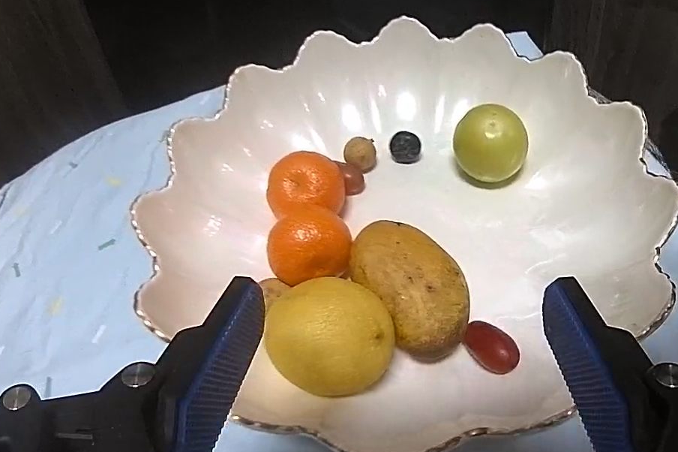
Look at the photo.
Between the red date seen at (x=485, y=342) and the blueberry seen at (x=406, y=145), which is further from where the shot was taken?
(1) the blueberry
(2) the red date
1
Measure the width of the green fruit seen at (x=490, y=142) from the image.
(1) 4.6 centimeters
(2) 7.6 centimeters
1
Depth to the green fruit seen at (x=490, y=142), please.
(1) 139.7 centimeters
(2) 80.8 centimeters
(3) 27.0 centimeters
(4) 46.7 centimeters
3
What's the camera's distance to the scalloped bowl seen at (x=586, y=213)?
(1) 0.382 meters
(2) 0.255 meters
2
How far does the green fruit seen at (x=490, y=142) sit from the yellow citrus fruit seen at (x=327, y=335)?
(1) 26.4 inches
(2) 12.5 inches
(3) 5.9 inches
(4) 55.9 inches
3
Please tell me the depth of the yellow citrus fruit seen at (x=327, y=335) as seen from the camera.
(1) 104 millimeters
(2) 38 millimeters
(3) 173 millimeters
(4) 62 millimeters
3
